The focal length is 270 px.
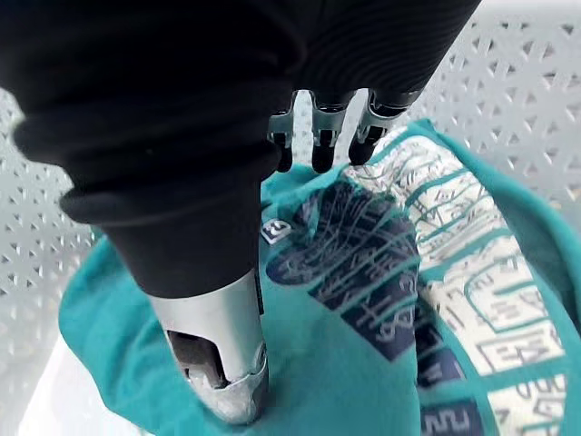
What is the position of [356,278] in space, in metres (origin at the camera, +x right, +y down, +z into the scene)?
(0.035, 0.024, 0.132)

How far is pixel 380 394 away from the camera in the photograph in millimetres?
91

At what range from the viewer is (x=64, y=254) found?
0.20 metres

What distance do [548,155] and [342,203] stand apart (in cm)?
11.4

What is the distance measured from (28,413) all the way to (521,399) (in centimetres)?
26.3

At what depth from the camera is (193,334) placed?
0.06m

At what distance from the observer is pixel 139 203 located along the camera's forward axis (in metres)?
0.05

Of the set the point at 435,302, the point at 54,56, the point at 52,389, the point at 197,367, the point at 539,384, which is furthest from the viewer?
the point at 52,389

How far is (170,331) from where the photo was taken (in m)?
0.06

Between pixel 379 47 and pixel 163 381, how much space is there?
154 millimetres

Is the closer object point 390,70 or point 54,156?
point 54,156

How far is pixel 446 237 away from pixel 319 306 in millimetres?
74

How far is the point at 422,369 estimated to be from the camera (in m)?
0.10

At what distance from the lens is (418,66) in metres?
0.07

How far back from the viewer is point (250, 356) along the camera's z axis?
7.3cm

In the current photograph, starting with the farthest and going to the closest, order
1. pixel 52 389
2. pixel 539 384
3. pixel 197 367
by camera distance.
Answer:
pixel 52 389 → pixel 539 384 → pixel 197 367

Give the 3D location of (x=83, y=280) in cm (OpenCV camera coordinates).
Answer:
(-13.4, 3.5, 18.3)

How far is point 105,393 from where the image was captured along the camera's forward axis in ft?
0.46

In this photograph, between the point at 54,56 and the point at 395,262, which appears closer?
the point at 54,56

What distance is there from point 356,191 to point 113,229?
0.15m

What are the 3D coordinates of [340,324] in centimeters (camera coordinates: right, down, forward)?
(2.4, 4.0, 11.3)

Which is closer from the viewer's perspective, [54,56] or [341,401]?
[54,56]

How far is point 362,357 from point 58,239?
21.7 cm
